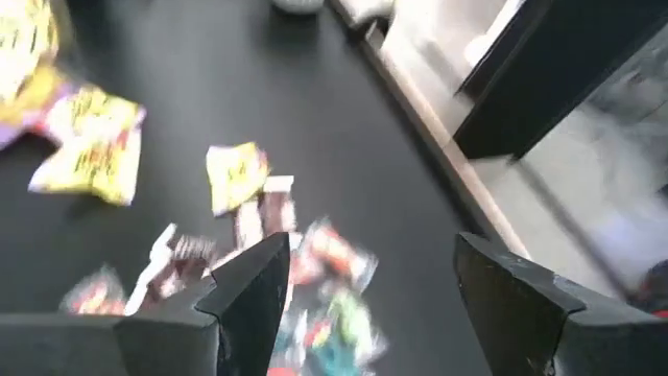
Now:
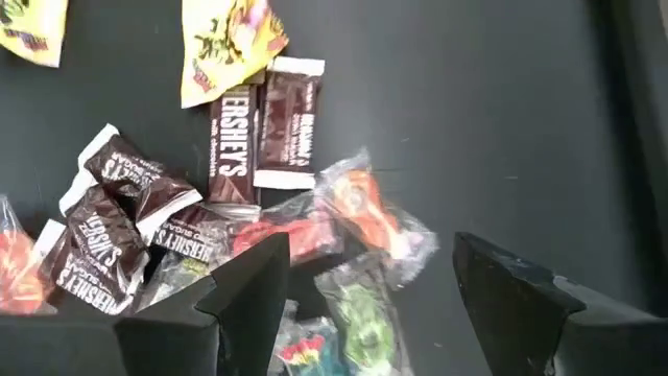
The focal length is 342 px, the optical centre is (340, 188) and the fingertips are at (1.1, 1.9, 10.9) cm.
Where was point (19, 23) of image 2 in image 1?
[107, 186]
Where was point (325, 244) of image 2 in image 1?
[315, 271]
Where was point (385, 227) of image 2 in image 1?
[346, 258]
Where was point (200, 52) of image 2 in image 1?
[227, 181]
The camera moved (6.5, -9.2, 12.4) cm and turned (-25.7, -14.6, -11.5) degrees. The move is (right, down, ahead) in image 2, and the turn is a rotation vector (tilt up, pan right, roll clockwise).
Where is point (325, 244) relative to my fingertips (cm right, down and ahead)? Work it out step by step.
In image 1: (315, 271)
Lens distortion: small
Without the rotation = (315, 271) rotated by (25.7, 14.6, 11.5) degrees = (403, 118)
Disparity in y = 118 - 244 = -126 px
Pixels from centre = 118 - 188 = -70 px
Depth = (focal length × move down - pixels from centre × move ahead) / disparity = (342 × (-9.2) - (-70) × 12.4) / (-126) = (-3146.4 - (-868)) / (-126) = -2278.4 / (-126) = 18.1 cm
Right of the camera = (x - centre x) × depth / focal length = (325 - 340) × 18.1 / 342 = -0.8 cm
Down from the camera = (y - centre y) × depth / focal length = (244 - 188) × 18.1 / 342 = 3.0 cm
Offset = (right, down, depth) - fingertips = (-0.8, 3.0, 18.1) - (1.1, 1.9, 10.9) = (-1.9, 1.1, 7.2) cm
Between the fingers? no
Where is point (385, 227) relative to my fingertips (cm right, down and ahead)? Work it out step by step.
In image 1: (346, 258)
Lens distortion: small
Without the rotation = (346, 258) rotated by (25.7, 14.6, 11.5) degrees = (438, 111)
Disparity in y = 111 - 227 = -116 px
Pixels from centre = 111 - 188 = -77 px
Depth = (focal length × move down - pixels from centre × move ahead) / disparity = (342 × (-9.2) - (-77) × 12.4) / (-116) = (-3146.4 - (-954.8)) / (-116) = -2191.6 / (-116) = 18.9 cm
Right of the camera = (x - centre x) × depth / focal length = (385 - 340) × 18.9 / 342 = 2.5 cm
Down from the camera = (y - centre y) × depth / focal length = (227 - 188) × 18.9 / 342 = 2.2 cm
Offset = (right, down, depth) - fingertips = (2.5, 2.2, 18.9) - (1.1, 1.9, 10.9) = (1.4, 0.3, 8.0) cm
Between the fingers? no
